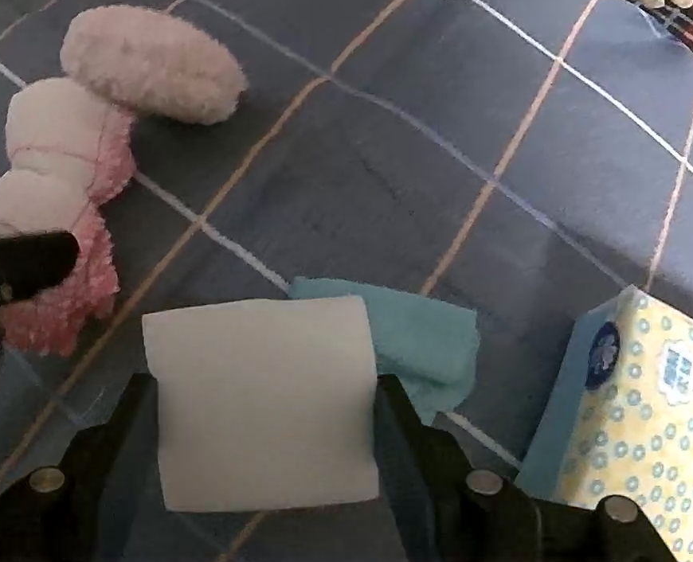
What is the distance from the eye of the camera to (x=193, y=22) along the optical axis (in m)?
0.214

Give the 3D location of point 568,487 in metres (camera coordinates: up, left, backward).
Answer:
(-0.061, -0.069, -0.127)

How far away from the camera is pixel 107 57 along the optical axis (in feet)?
0.470

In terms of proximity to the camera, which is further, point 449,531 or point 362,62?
point 362,62

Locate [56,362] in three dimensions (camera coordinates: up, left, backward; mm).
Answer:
(-34, 113, -166)

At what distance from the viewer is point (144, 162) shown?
0.625 feet

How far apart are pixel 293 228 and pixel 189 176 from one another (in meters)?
0.050

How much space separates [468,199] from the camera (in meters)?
0.199

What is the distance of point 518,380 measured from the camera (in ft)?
0.596

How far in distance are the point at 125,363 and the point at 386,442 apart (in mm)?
113

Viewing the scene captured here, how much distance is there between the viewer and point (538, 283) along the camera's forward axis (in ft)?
0.632

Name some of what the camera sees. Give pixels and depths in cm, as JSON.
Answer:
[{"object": "white sponge block", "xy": [264, 403], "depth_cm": 11.2}, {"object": "teal cloth", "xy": [424, 339], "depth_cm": 16.4}]

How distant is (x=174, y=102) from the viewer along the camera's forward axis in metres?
0.157

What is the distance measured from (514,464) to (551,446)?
0.085 feet

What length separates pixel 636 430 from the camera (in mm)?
125

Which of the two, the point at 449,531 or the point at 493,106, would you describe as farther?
the point at 493,106

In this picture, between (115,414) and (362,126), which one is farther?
(362,126)

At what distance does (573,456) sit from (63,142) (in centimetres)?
20.0
